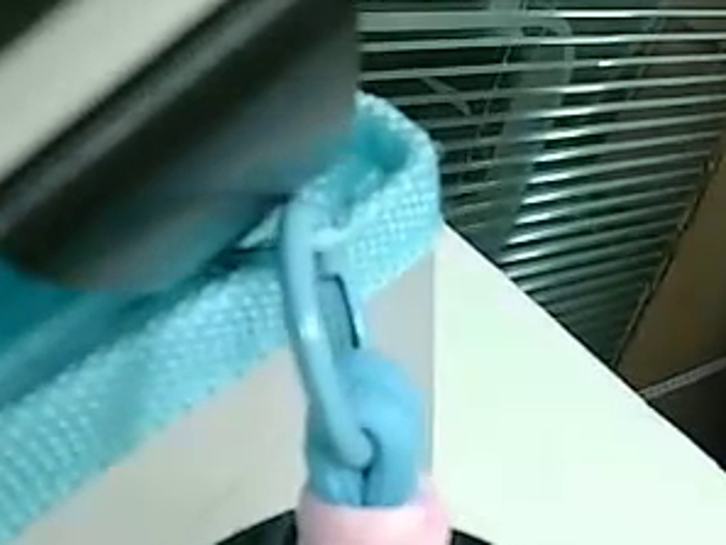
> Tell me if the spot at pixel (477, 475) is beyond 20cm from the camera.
Yes
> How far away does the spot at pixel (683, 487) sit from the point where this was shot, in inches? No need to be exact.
16in
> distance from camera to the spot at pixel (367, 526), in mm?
109mm
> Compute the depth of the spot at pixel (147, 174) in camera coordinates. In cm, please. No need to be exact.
8cm
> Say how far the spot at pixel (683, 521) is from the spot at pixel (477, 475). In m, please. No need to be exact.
0.08m
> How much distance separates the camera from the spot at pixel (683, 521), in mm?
392mm
